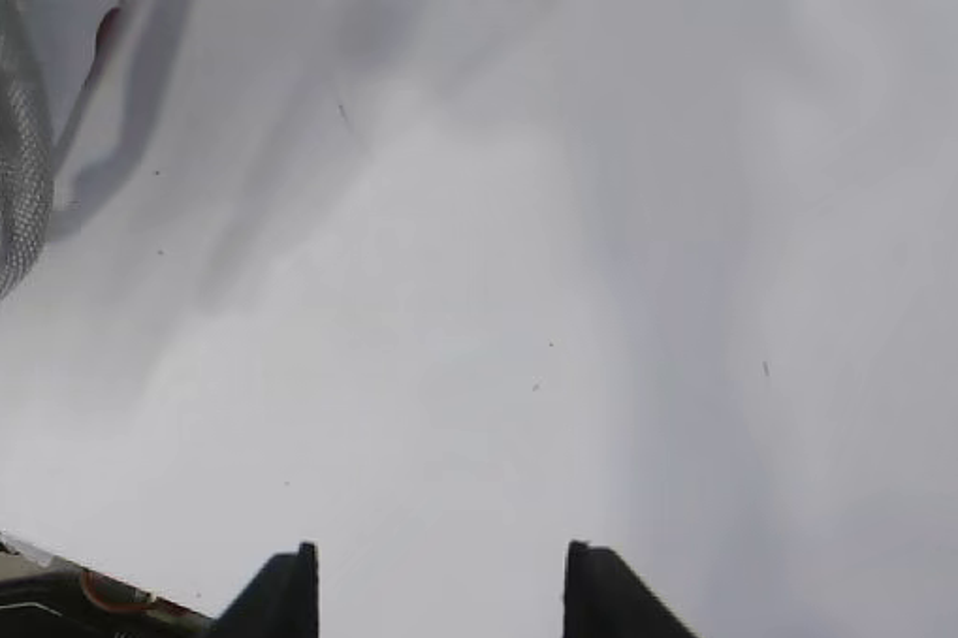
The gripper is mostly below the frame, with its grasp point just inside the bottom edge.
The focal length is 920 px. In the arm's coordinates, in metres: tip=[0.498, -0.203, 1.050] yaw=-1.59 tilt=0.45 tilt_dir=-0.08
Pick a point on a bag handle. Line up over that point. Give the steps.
Bag handle: at (25, 204)
Spot straight below the gripper: (408, 498)
Gap right in the image ≈ -0.119 m
Gap up in the image ≈ 0.097 m
Image right, in the arm's axes = (cos(yaw), sin(yaw)) = (cos(-1.59), sin(-1.59)) = (-0.019, -1.000)
Image up, in the arm's axes = (-sin(yaw), cos(yaw)) = (1.000, -0.019)
Move = gap right × image right + gap up × image up = -0.119 × (-0.019, -1.000) + 0.097 × (1.000, -0.019) = (0.099, 0.117) m
Goal = tip + move = (0.498, -0.203) + (0.099, 0.117) = (0.597, -0.086) m
Length of the move = √(0.099² + 0.117²) = 0.153 m
Lined up before the move (within 0.02 m)? 0.153 ≥ 0.02, so no
